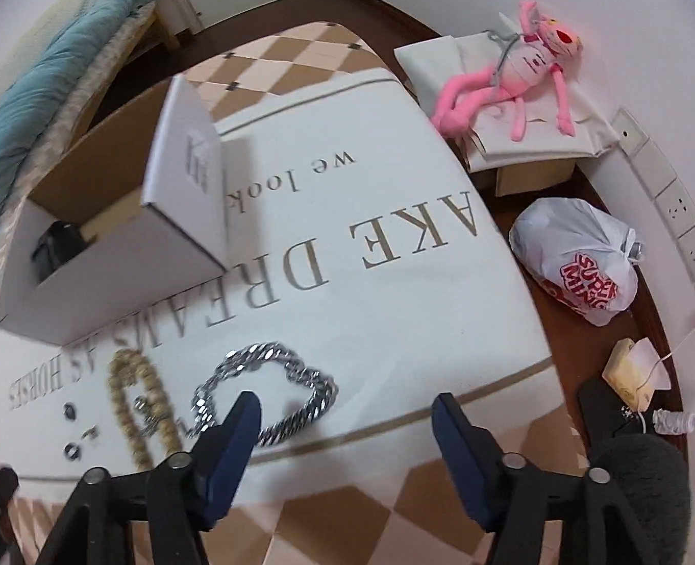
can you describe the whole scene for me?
a table with a white and brown checkered cover holds an open cardboard box, a chunky silver chain, a beaded loop and a few tiny dark pieces. to the right, by a wall with outlets, there's a pink plush toy lying on something white, with a tied white plastic bag on the floor nearby. two black gripper fingers reach in from the bottom.

How far do you reckon the pink plush toy @ (517, 72) is from the white plastic bag @ (578, 266) in centimeters? Round it. Don't use digits.
forty-two centimetres

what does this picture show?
it's a robot gripper's view of a table with a box and some jewelry-like chains on it, in a room with a pink plush toy and a plastic bag off to the side.

When you look at this picture and think about how far things are from the camera, which would you say is nearer, the spot at (297, 173) or the spot at (509, 78)?
the spot at (297, 173)

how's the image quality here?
it's decently lit but a bit soft and grainy.

